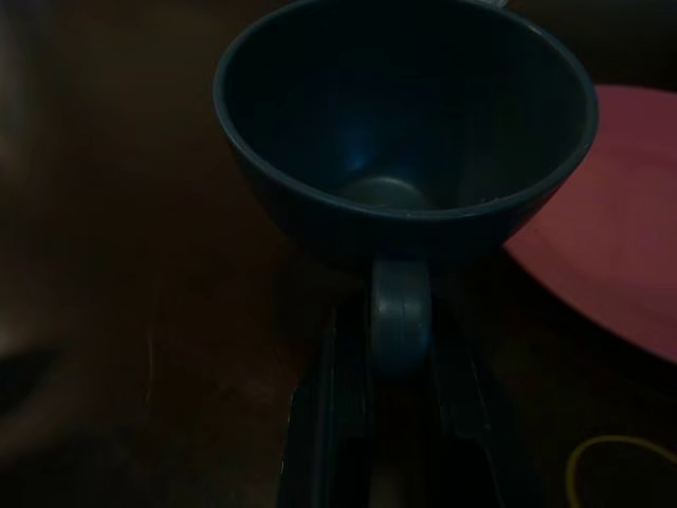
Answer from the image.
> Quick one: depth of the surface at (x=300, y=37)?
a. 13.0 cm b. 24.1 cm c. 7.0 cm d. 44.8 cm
a.
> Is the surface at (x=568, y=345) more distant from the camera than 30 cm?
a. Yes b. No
b.
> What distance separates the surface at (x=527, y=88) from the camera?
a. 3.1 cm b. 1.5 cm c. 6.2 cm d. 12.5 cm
d.
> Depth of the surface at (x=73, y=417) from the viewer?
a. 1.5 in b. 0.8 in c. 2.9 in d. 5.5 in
d.
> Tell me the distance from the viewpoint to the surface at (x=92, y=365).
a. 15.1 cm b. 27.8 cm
a.
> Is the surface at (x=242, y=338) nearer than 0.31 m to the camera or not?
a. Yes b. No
a.
